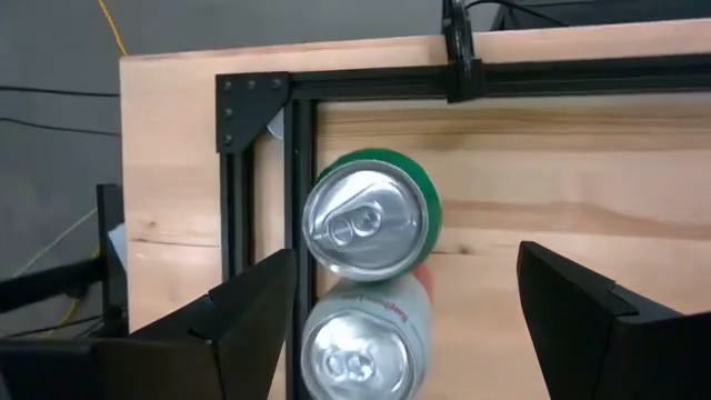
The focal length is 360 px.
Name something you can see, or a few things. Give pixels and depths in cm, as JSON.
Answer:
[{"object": "green can", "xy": [369, 217], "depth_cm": 15.7}]

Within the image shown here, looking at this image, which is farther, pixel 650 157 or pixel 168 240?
pixel 168 240

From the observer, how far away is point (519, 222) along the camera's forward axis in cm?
25.7

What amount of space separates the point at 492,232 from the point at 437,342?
0.10 m

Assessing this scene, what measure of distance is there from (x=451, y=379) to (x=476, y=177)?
15.7cm

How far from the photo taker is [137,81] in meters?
0.32

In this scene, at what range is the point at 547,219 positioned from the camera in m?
0.25

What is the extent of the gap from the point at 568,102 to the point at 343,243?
192 mm

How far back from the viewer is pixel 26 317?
1.45 metres

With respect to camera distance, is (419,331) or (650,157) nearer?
(419,331)

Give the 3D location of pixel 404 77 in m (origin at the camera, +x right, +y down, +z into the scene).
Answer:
(0.033, -0.088, 0.251)

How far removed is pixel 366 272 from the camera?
0.16 meters

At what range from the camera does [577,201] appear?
247 mm

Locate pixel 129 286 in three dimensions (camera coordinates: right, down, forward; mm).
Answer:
(-219, 80, 342)

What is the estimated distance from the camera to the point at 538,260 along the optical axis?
9.1cm

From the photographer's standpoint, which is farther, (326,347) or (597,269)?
(597,269)

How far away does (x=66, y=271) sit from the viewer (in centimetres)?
117.5

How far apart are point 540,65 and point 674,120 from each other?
0.09 metres
